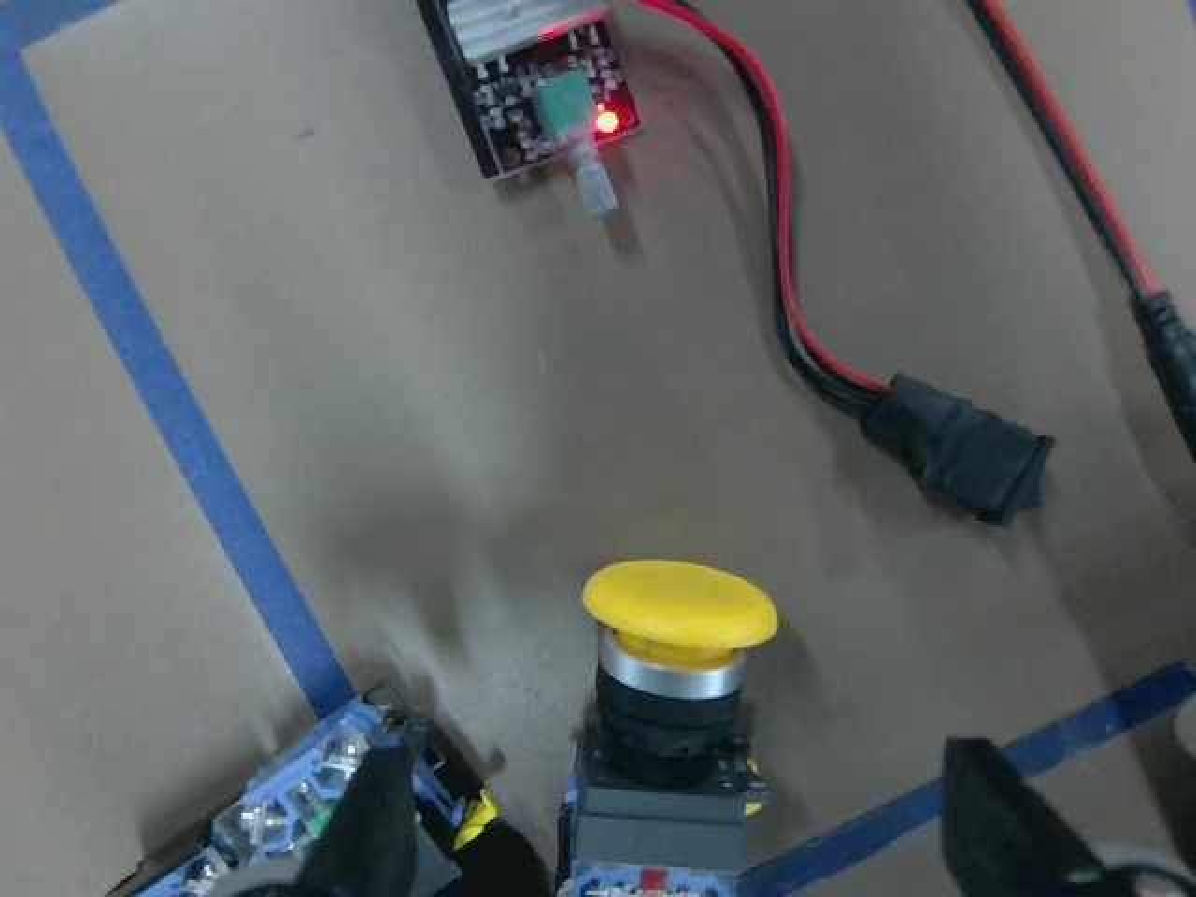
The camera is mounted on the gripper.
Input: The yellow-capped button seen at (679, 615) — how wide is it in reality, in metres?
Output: 0.037 m
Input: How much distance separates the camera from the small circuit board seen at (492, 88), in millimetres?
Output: 176 mm
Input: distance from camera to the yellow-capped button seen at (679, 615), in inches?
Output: 6.4 in
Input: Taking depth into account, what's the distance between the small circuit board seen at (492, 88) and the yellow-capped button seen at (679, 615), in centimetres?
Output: 11.2 cm
